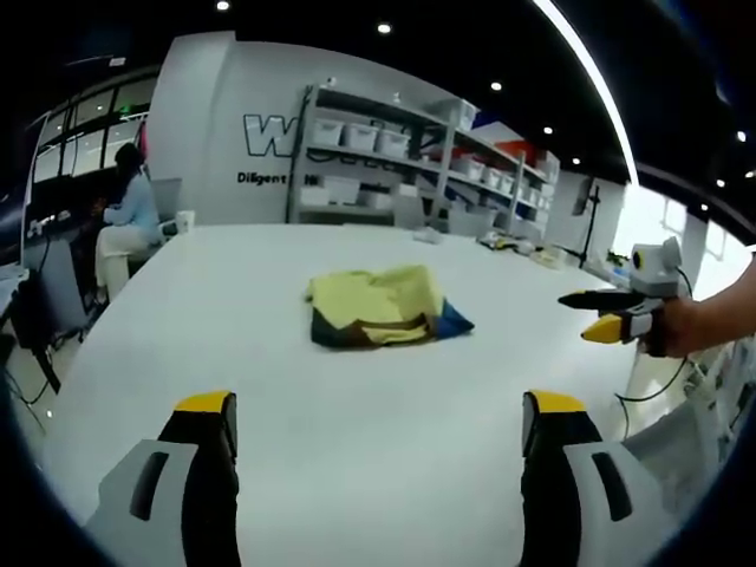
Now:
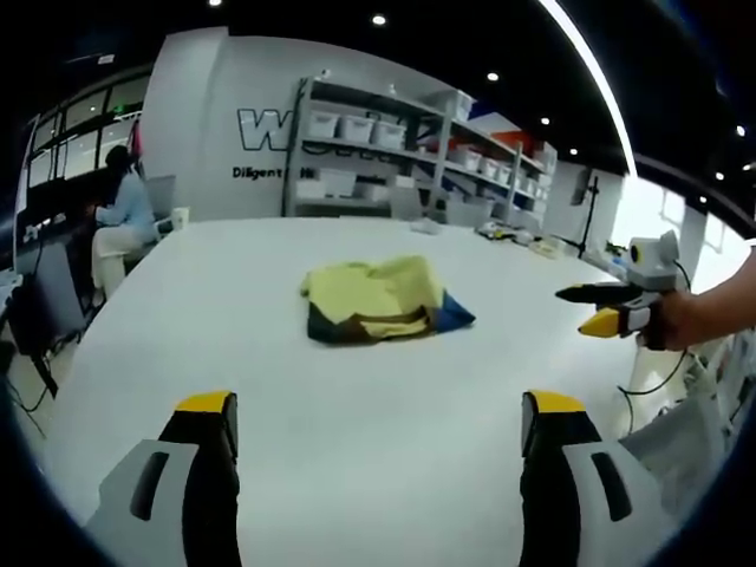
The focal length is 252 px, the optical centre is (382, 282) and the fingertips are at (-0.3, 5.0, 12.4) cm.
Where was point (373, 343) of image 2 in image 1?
[375, 348]
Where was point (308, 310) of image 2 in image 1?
[312, 315]
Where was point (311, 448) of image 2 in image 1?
[311, 447]
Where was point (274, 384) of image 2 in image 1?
[276, 385]
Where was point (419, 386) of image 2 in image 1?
[419, 390]
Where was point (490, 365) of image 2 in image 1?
[489, 371]
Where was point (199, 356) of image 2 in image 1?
[201, 357]
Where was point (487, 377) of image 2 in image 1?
[485, 382]
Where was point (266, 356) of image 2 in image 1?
[269, 358]
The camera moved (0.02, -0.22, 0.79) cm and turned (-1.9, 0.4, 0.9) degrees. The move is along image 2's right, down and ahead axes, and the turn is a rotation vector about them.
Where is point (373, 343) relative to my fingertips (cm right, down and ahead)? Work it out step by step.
Same point in image 1: (375, 348)
Lens distortion: small
Without the rotation = (375, 348) rotated by (1.9, -0.4, -0.9) degrees = (374, 339)
Shift in y = 339 - 343 = -4 px, too small to triangulate
Depth ≈ 33.6 cm
Right of the camera ≈ -1.2 cm
Down from the camera ≈ 8.3 cm
From the fingertips = (right, down, depth) - fingertips = (-1.2, 8.3, 33.6) - (-0.3, 5.0, 12.4) = (-0.9, 3.3, 21.2) cm
Between the fingers? no
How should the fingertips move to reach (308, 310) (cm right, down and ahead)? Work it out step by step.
Same point in image 1: (312, 315)
Lens distortion: small
Without the rotation = (312, 315) rotated by (1.9, -0.4, -0.9) degrees = (311, 308)
Shift in x = 311 - 308 = 3 px, too small to triangulate
Depth ≈ 36.0 cm
Right of the camera ≈ -10.9 cm
Down from the camera ≈ 4.0 cm
From the fingertips = (right, down, depth) - fingertips = (-10.9, 4.0, 36.0) - (-0.3, 5.0, 12.4) = (-10.6, -1.0, 23.6) cm
Between the fingers? no
